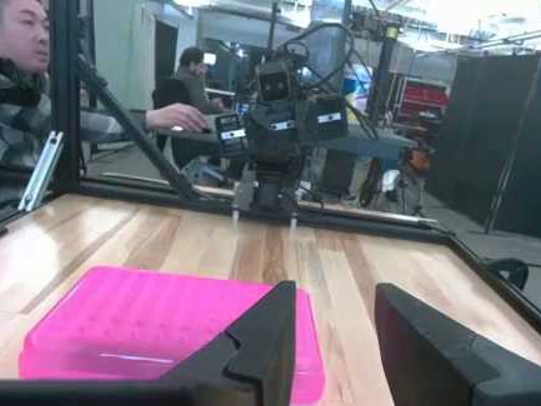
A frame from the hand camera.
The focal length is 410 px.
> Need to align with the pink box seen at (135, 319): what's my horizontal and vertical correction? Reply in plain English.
Shift 13.2cm to the left and 11.3cm down.
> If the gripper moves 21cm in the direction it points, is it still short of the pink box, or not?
No.
